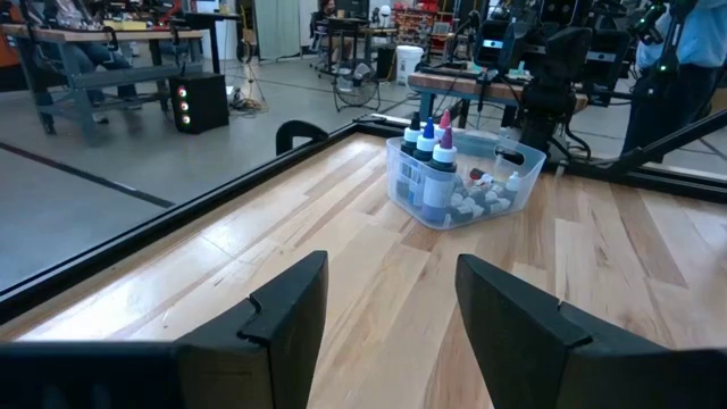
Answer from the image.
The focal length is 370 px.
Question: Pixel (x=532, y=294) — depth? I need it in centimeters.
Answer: Close to 7.7 centimeters.

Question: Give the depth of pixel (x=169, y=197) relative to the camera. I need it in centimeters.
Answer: It's about 207.3 centimeters away.

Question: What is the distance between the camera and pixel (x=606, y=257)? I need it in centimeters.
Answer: Somewhere near 44.2 centimeters.

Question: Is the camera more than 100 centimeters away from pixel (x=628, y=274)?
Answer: No.

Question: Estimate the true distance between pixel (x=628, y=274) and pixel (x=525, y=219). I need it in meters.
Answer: roughly 0.139 meters

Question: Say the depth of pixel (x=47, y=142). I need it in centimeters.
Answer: Roughly 271.1 centimeters.

